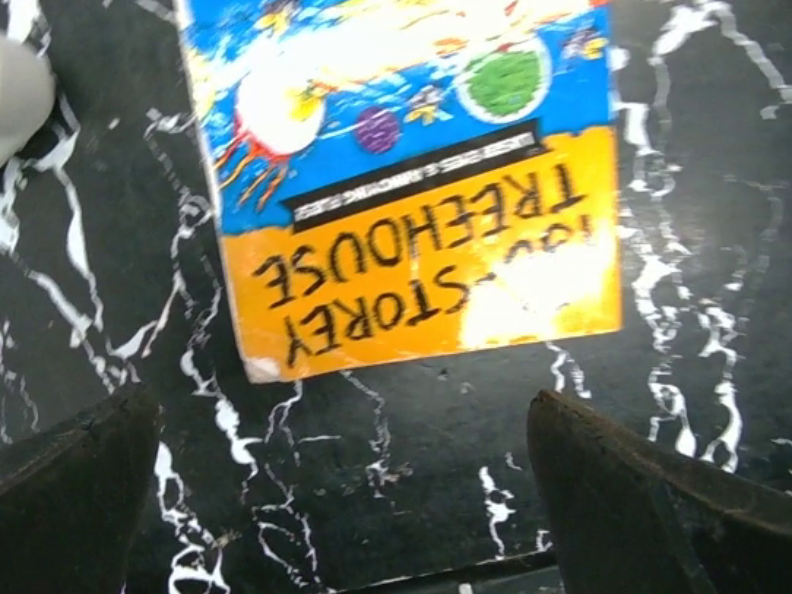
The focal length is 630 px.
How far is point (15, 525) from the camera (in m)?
0.088
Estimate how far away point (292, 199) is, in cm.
20.3
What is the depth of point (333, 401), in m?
0.250
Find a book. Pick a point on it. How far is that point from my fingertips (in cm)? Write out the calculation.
Where the fingertips would meet: pixel (340, 402), depth ~ 14.9 cm
Book: pixel (402, 87), depth ~ 19.6 cm
Ahead = object depth - fingertip depth = 19.6 - 14.9 = 4.7 cm
Right of the fingertips ~ 1.8 cm
Down from the fingertips ~ -9.2 cm
Distance = sqrt(ahead**2 + right**2 + down**2) = sqrt(4.7**2 + 1.8**2 + (-9.2)**2) = 10.5 cm
